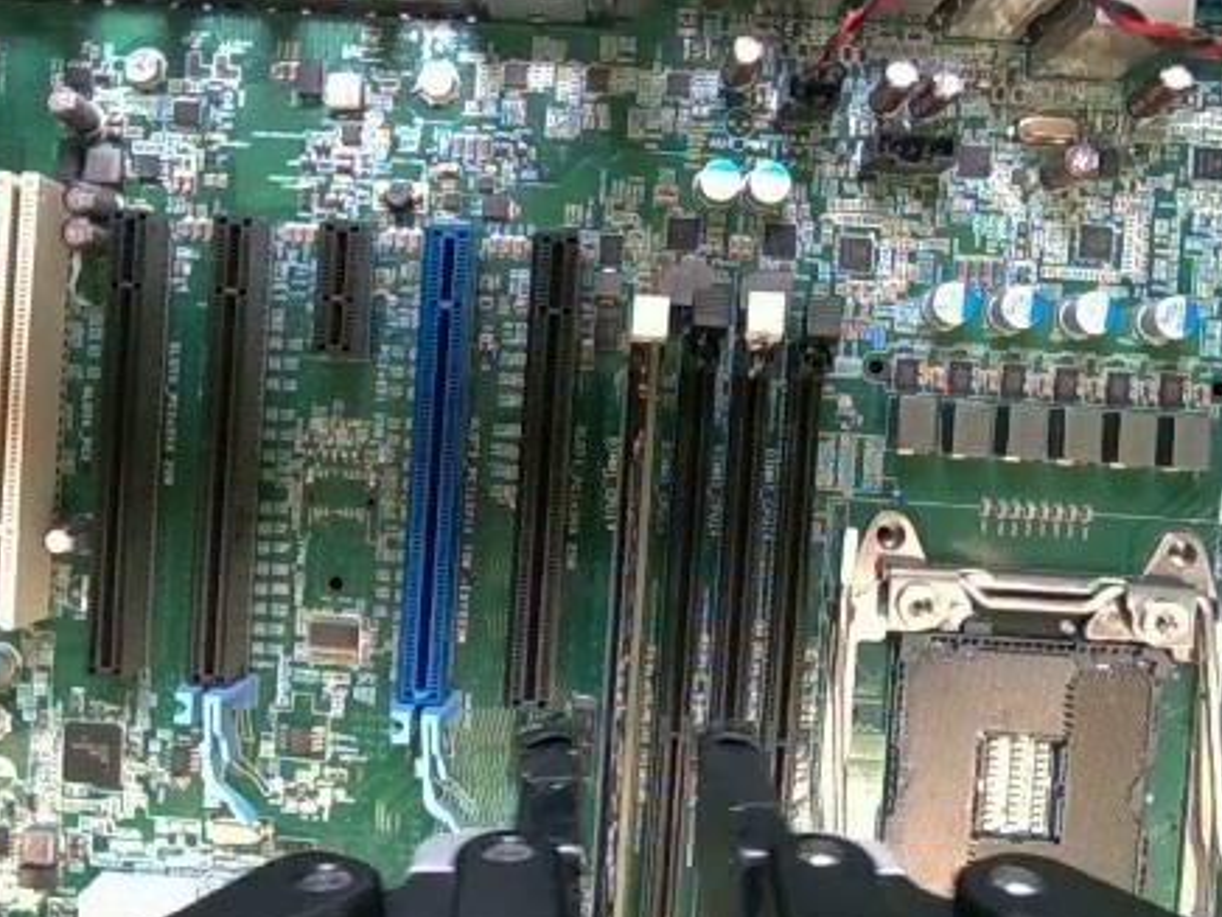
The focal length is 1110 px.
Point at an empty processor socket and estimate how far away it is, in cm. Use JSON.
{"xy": [1027, 736], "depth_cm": 21.3}
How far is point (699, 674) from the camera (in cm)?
21.5
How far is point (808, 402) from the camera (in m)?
0.211
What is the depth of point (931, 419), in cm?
21.0
